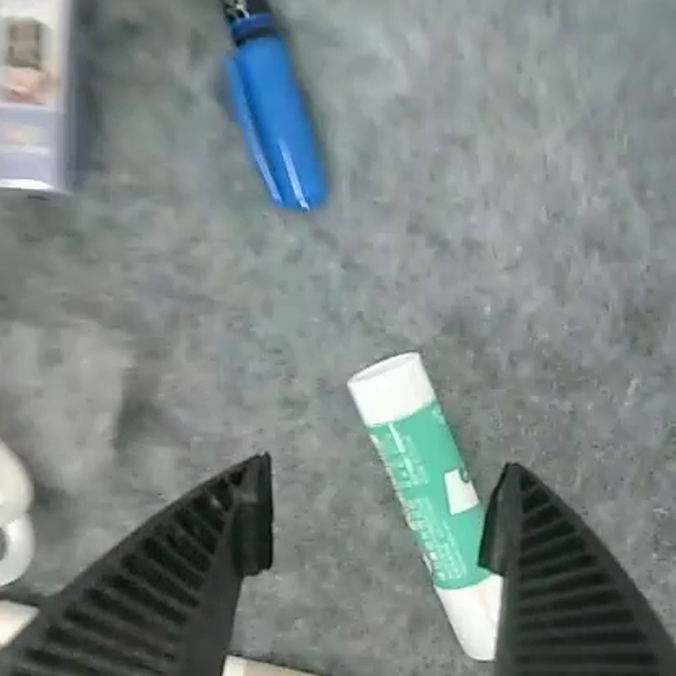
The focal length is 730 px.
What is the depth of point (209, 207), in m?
0.18
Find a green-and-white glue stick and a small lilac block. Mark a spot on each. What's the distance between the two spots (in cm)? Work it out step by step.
Green-and-white glue stick: pixel (427, 494), depth ≈ 18.3 cm
Small lilac block: pixel (30, 79), depth ≈ 16.6 cm
Gap in the image plane ≈ 13.3 cm
Depth gap = 18.3 − 16.6 = 1.7 cm
Total distance = √(gap in the image plane² + depth gap²) = √(13.3² + 1.7²) = 13.4 cm
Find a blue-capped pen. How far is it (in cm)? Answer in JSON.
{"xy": [274, 119], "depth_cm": 17.4}
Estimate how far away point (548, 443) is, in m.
0.20
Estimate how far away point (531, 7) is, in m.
0.19
